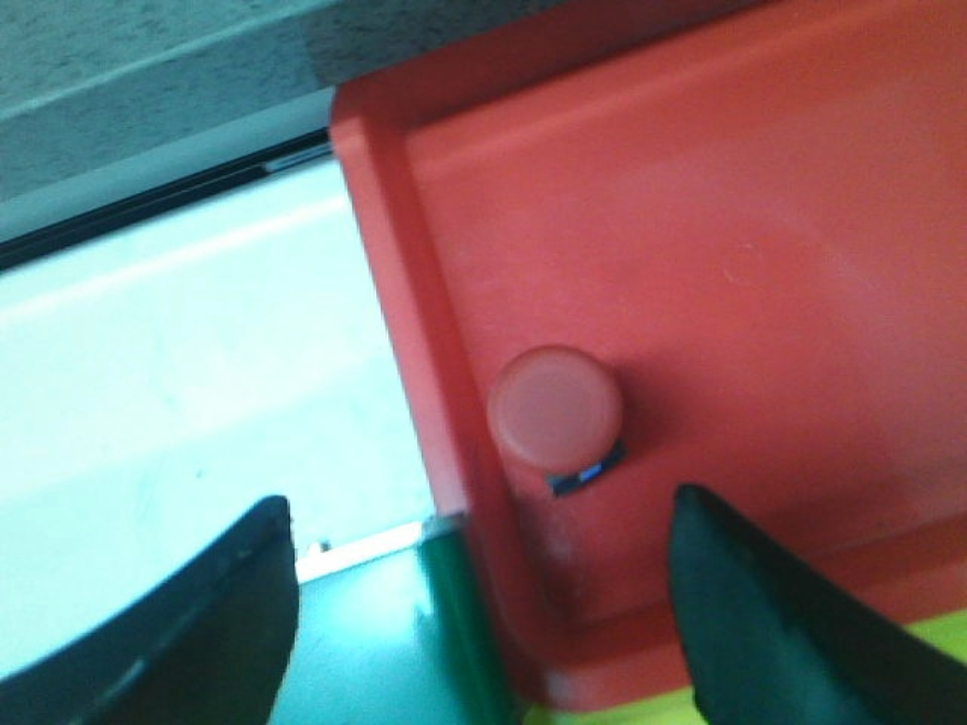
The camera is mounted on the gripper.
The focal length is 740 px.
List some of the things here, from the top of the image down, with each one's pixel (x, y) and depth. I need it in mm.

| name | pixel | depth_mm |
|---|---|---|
| red plastic bin | [756, 218] | 290 |
| red round cap | [558, 410] | 206 |

